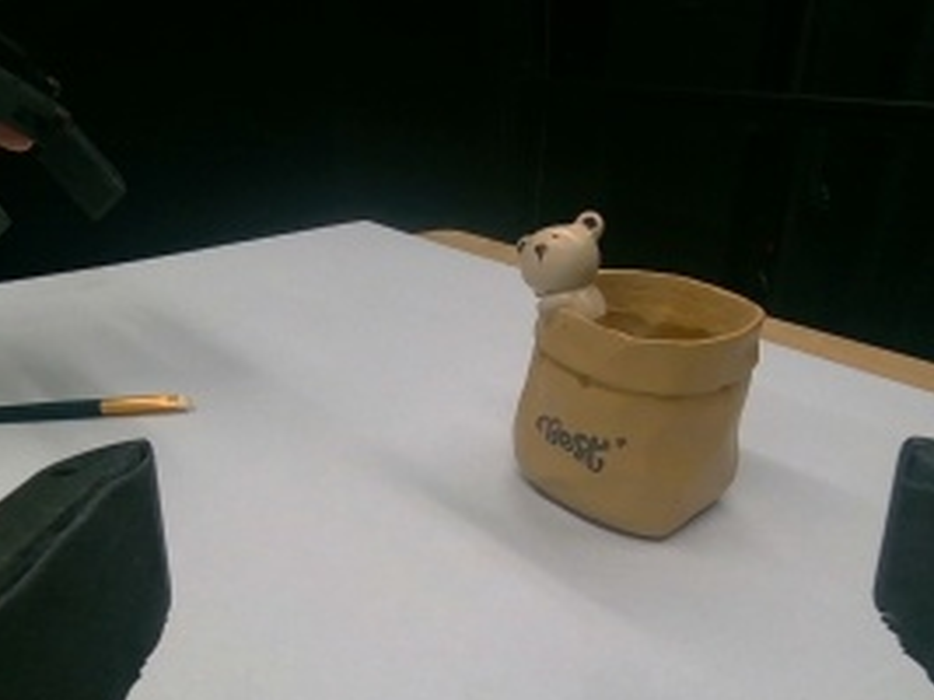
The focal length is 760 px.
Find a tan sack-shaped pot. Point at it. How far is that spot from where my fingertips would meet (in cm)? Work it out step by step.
Where the fingertips would meet: pixel (509, 474), depth ≈ 11.2 cm
Tan sack-shaped pot: pixel (638, 407), depth ≈ 25.0 cm
Ahead = object depth − fingertip depth = 25.0 − 11.2 = 13.8 cm
Right of the fingertips ≈ 5.4 cm
Down from the fingertips ≈ -1.2 cm
Total distance = √(ahead² + right² + down²) = √(13.8² + 5.4² + (-1.2)²) = 14.9 cm
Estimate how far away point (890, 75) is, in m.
1.762
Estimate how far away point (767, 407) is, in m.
0.372
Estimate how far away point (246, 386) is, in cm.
39.1
